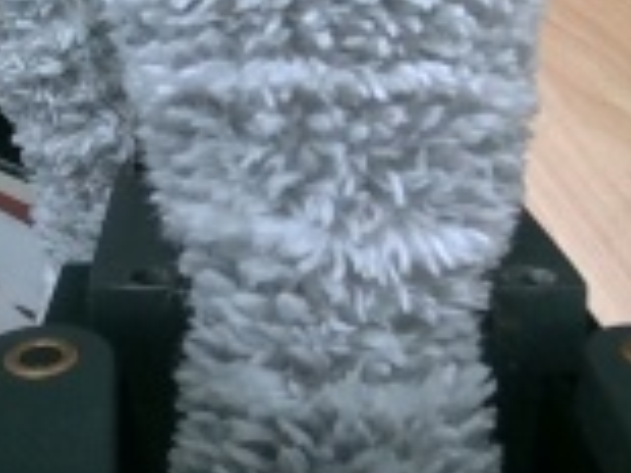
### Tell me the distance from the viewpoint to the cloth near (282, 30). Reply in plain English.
Roughly 70 millimeters.

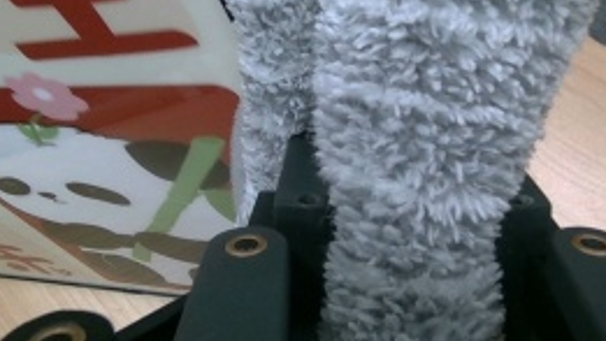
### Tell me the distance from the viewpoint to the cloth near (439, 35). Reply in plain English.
Roughly 65 millimeters.

